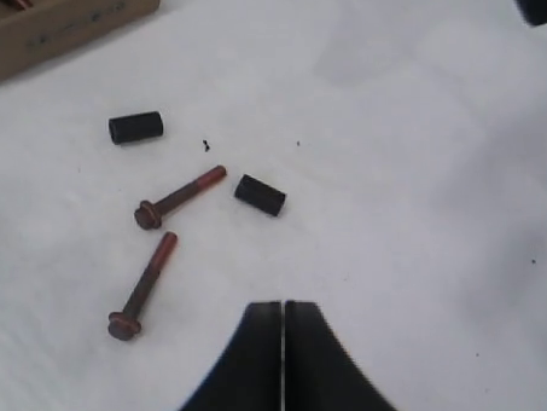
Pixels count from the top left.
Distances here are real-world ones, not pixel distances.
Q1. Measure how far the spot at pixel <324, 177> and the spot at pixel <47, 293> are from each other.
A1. Roughly 20.6 centimeters

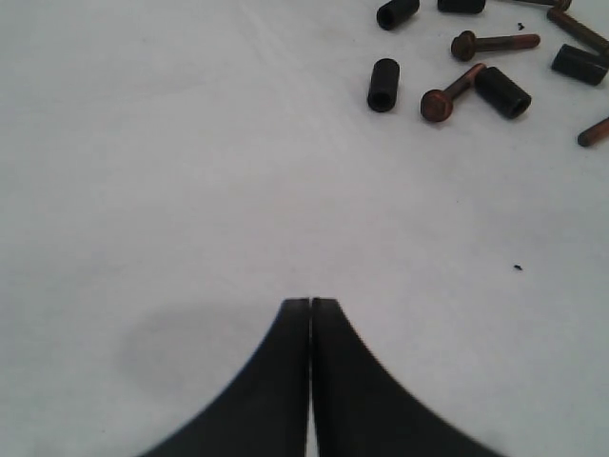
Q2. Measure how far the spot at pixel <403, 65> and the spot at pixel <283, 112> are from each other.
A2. Roughly 9.9 centimeters

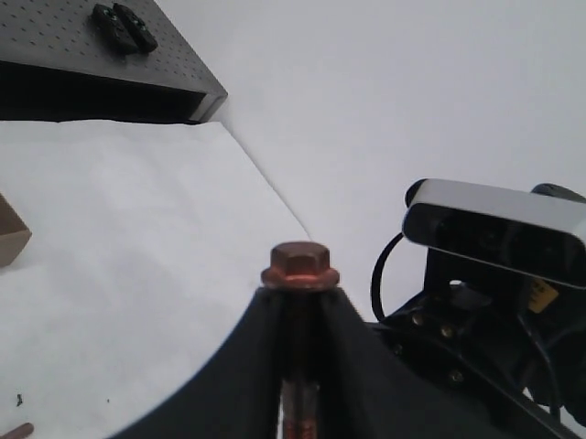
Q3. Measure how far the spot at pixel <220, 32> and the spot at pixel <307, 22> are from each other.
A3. Roughly 19.0 centimeters

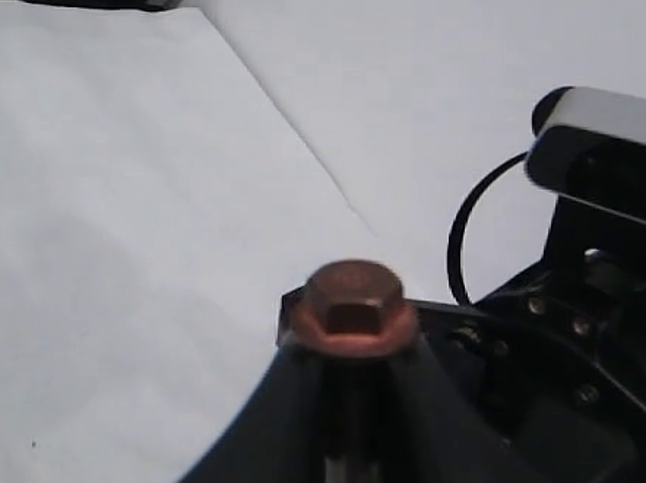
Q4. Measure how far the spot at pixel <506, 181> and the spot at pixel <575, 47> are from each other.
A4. Roughly 15.4 centimeters

